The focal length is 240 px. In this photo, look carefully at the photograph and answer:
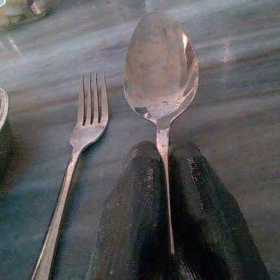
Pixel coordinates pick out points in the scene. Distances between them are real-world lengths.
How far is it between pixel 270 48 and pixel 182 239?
5.13 inches

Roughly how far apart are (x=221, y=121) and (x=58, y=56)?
0.625 feet

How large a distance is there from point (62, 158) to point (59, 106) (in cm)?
5.2

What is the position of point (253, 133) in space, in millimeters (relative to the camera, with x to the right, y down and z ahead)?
(52, -3, 103)

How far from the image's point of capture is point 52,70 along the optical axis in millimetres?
219

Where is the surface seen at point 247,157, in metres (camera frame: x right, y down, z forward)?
(0.045, 0.007, 0.096)

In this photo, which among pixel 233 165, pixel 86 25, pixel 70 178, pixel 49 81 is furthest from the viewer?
pixel 86 25

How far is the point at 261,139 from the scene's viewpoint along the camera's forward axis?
0.328 ft

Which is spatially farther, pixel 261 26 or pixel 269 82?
pixel 261 26

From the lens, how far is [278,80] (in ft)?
0.392

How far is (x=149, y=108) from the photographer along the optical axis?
0.417 ft

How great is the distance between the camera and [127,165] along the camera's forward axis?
83 millimetres

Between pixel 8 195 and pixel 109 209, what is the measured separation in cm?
8.8

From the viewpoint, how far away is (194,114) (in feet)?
0.389

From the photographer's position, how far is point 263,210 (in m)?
0.079

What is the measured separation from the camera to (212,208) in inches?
2.42

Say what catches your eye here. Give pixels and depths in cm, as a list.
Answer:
- spoon (161, 65): 12.2 cm

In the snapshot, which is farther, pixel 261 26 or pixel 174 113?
pixel 261 26
